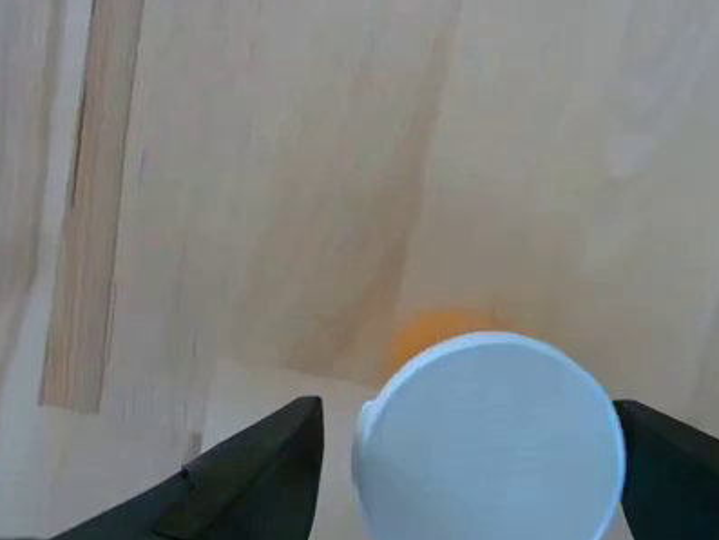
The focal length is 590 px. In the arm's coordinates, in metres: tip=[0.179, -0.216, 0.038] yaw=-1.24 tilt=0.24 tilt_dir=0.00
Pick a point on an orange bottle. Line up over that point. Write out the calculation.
Orange bottle: pixel (486, 455)
Where the gripper would land: (478, 427)
Gap right in the image ≈ 0.000 m
Gap up in the image ≈ -0.002 m
Image right, in the arm's axes = (cos(yaw), sin(yaw)) = (cos(-1.24), sin(-1.24)) = (0.325, -0.946)
Image up, in the arm's axes = (-sin(yaw), cos(yaw)) = (0.946, 0.325)
Move = gap right * image right + gap up * image up = 0.000 * (0.325, -0.946) + (-0.002) * (0.946, 0.325) = (-0.002, -0.001) m
Goal = tip + move = (0.179, -0.216) + (-0.002, -0.001) = (0.177, -0.217) m
Distance to move = sqrt((-0.002)^2 + (-0.001)^2) = 0.002 m
Lined up already (within 0.02 m)? 0.002 < 0.02, so yes
